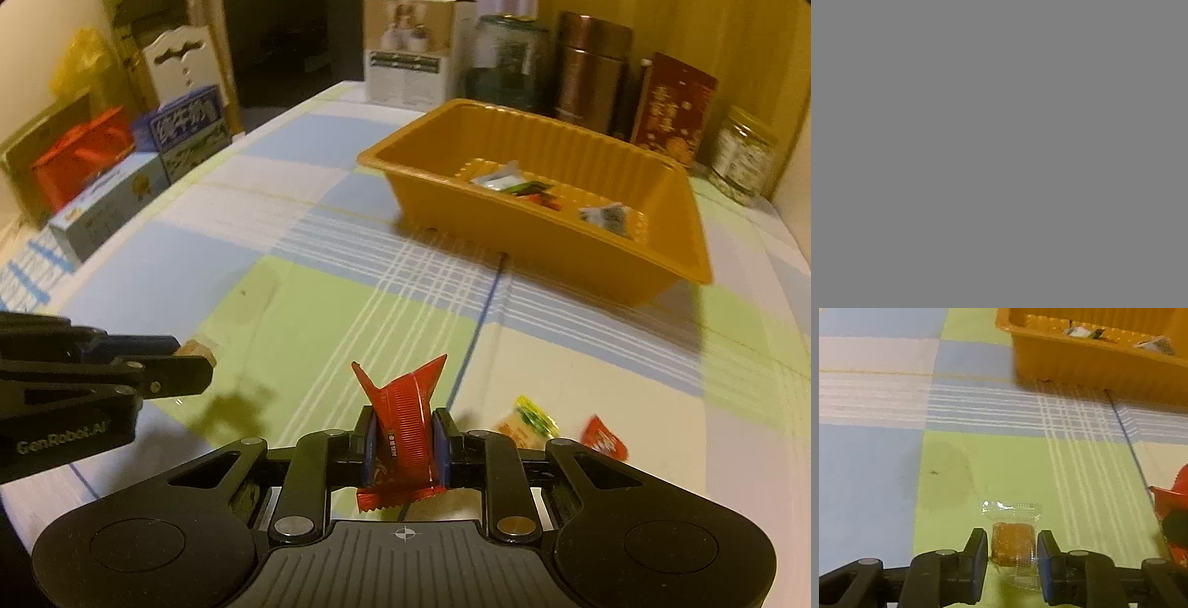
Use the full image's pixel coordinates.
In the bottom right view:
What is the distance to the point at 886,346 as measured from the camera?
13.97 inches

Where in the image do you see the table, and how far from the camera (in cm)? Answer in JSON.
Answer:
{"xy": [835, 483], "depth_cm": 23.1}

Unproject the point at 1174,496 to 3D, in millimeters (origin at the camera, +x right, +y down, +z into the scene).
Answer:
(104, 24, 197)

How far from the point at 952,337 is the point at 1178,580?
1.190 feet

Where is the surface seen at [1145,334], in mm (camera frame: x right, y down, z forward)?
(204, -178, 460)

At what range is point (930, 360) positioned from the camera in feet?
1.142

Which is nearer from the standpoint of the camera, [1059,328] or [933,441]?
[933,441]

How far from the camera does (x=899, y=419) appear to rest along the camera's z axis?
0.284 metres

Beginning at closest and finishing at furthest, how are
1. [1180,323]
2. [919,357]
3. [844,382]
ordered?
[844,382] < [919,357] < [1180,323]

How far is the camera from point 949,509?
0.762 feet

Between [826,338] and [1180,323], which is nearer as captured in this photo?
[826,338]

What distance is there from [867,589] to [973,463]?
0.610 feet

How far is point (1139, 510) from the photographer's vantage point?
25.3 centimetres

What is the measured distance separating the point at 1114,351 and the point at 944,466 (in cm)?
17.4

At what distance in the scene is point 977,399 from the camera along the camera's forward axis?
0.316m

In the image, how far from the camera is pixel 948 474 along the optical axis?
0.828 ft

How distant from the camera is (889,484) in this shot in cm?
23.8

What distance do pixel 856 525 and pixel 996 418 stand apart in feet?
0.488
